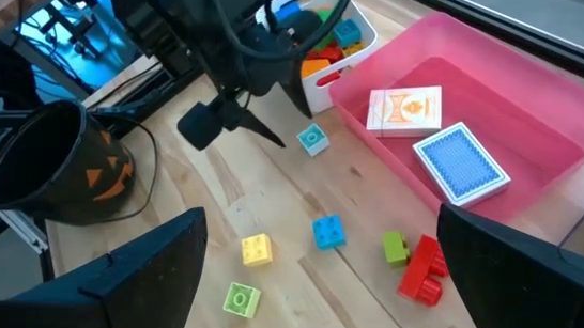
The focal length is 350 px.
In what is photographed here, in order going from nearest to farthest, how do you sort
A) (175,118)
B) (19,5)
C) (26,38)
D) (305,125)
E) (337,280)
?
(337,280), (305,125), (175,118), (19,5), (26,38)

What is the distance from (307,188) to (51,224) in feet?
1.506

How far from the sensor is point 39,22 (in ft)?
8.330

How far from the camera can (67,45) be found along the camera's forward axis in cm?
264.7

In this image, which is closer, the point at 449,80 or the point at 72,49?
the point at 449,80

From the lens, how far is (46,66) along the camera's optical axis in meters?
1.446

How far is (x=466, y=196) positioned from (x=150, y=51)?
1.700 feet

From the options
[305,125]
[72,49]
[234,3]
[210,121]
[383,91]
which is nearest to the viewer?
[234,3]

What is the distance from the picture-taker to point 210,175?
0.534 m

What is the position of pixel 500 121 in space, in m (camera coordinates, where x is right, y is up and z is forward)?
(0.254, 0.052, 0.418)

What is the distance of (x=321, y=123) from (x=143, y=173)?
308mm

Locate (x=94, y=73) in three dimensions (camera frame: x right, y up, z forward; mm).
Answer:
(-1332, 614, 2367)

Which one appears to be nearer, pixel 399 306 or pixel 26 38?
pixel 399 306

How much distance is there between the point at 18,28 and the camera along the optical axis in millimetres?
1331

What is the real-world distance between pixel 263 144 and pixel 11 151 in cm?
38.4

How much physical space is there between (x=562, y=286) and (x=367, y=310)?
335mm

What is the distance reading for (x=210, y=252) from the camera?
0.468 m

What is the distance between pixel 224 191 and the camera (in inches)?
20.07

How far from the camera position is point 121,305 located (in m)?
0.063

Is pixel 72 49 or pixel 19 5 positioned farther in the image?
pixel 72 49

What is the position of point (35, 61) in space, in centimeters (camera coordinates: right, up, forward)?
(-103.3, 41.4, 141.3)

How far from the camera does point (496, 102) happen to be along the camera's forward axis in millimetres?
431

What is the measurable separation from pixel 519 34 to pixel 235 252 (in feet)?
1.549
